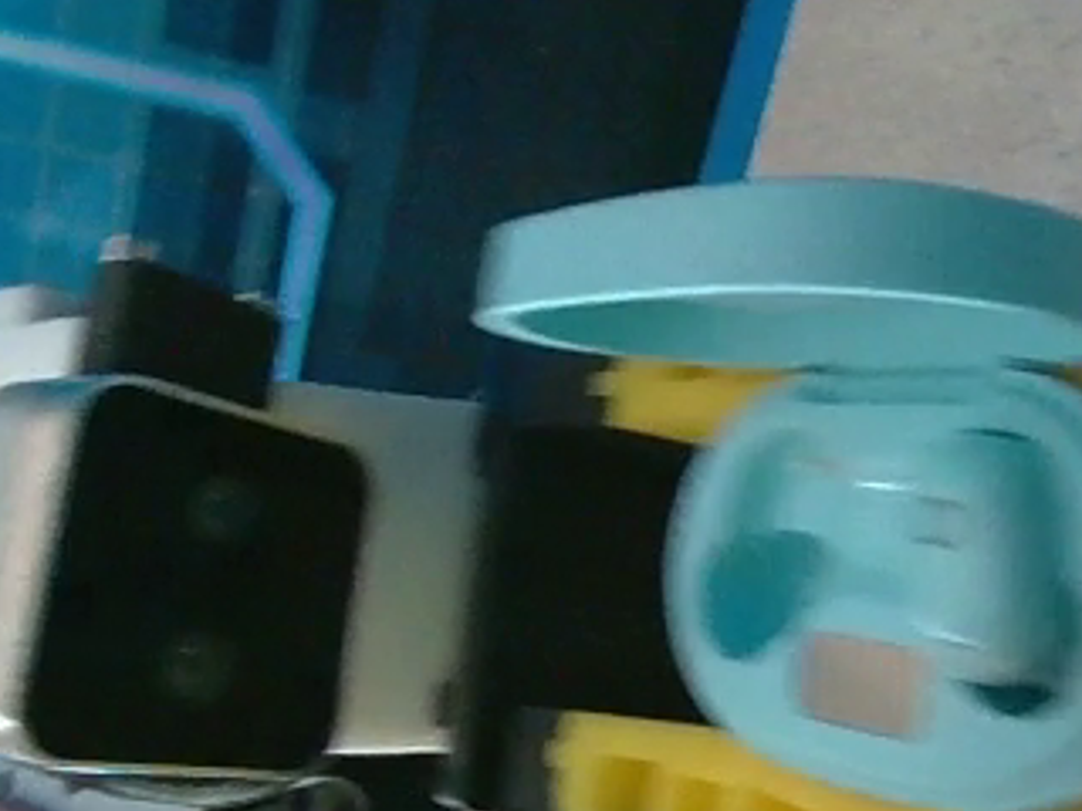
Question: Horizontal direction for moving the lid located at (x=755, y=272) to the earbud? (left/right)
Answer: Right.

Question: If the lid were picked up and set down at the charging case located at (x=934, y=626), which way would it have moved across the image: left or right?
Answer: Right.

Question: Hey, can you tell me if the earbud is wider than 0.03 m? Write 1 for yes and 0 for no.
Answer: 0

